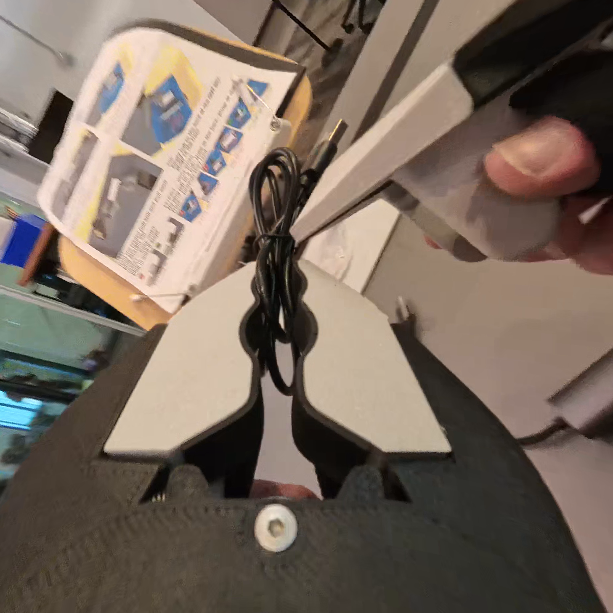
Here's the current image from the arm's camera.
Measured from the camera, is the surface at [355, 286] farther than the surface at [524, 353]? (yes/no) yes
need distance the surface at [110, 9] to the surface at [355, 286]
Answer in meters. 4.901 m
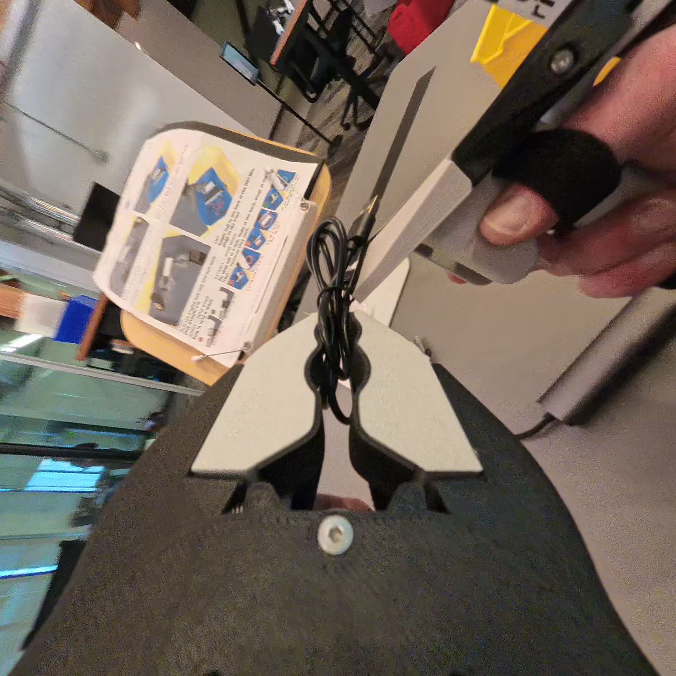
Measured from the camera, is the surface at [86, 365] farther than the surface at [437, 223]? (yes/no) yes
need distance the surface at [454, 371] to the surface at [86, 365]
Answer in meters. 6.108 m
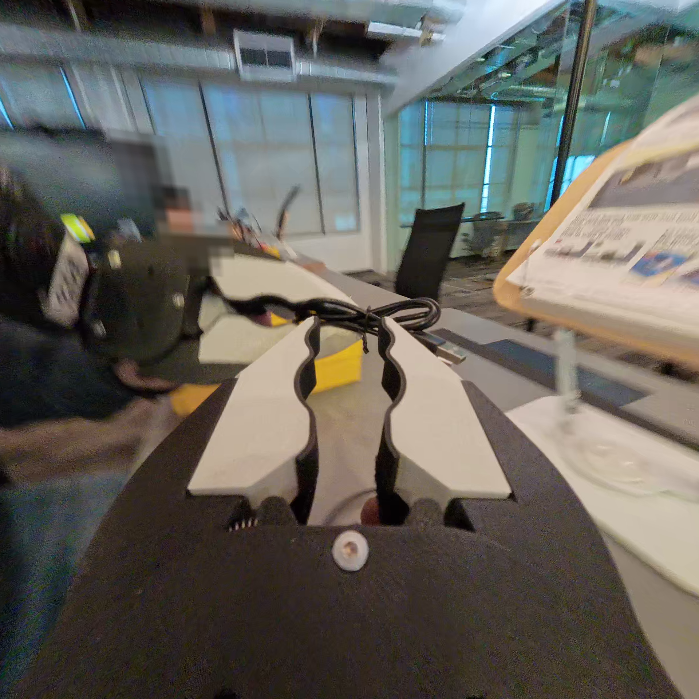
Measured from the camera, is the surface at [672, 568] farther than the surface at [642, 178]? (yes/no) no
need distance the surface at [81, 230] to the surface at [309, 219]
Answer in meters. 3.016 m
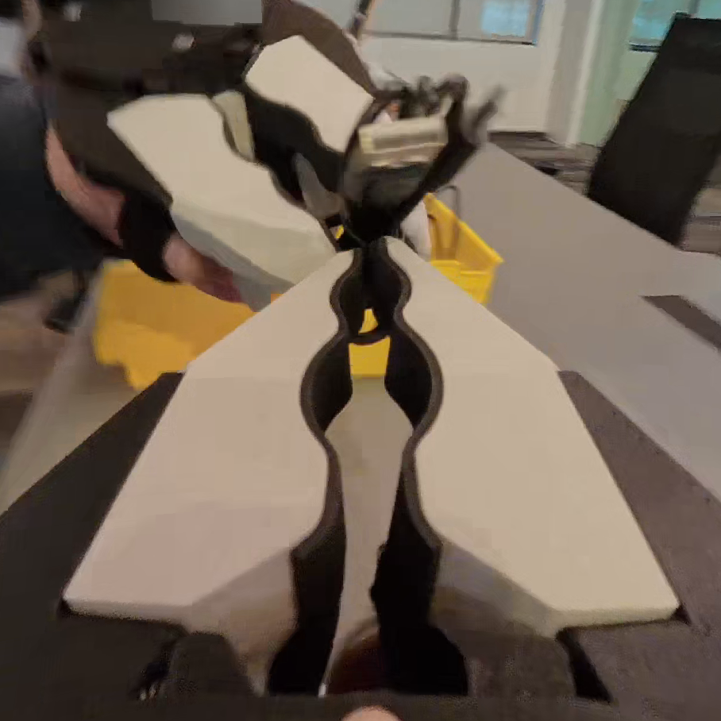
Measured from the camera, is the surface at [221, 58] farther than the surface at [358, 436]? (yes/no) no
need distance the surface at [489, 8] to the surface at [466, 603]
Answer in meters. 5.561 m
